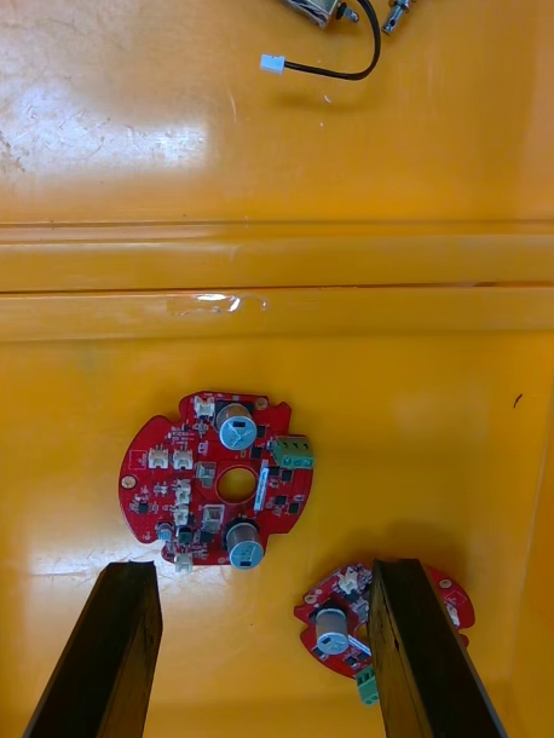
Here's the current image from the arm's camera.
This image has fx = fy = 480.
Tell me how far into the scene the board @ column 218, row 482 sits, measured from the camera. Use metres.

0.226 m

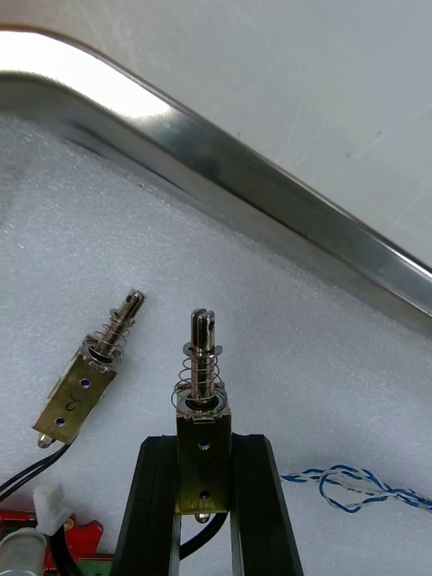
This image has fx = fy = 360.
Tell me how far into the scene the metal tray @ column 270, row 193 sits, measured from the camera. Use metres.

0.091 m

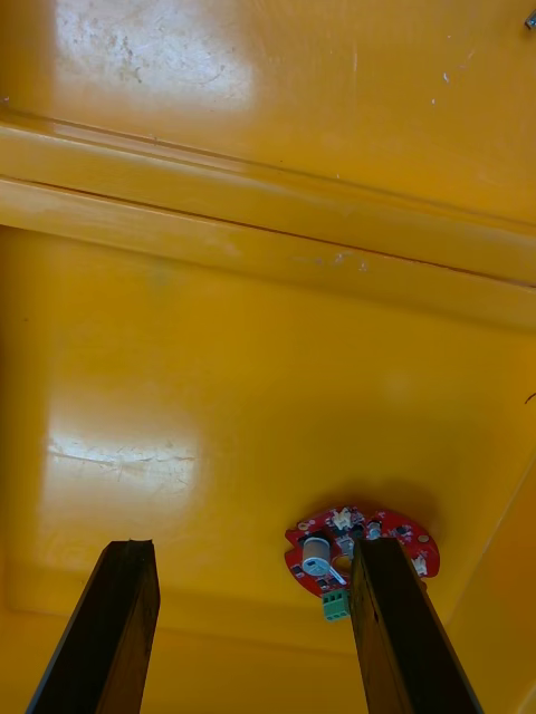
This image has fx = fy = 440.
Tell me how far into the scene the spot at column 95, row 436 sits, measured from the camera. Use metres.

0.247 m

